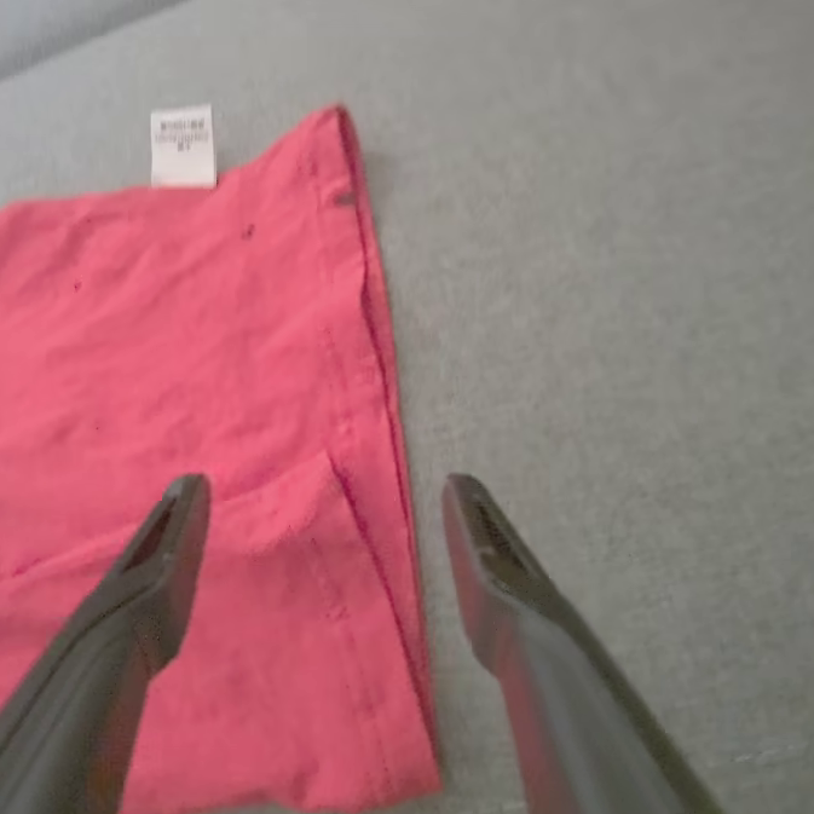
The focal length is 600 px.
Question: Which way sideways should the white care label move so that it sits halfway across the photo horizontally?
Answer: Right

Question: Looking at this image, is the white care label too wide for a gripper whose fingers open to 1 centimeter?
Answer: Yes

